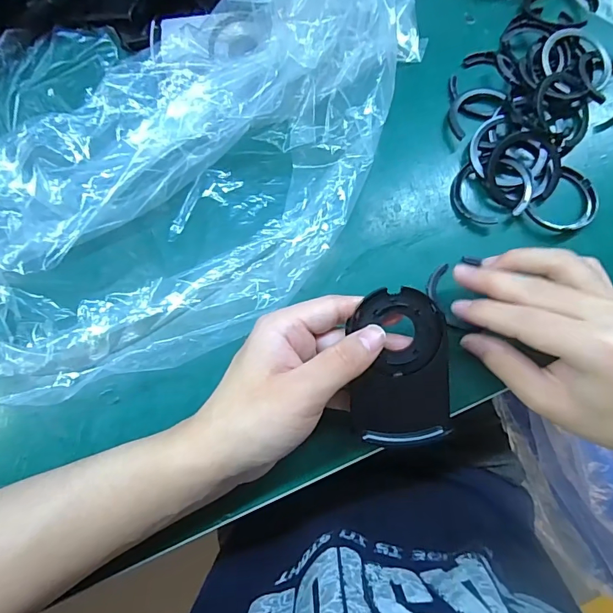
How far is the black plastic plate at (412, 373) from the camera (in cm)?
24.7
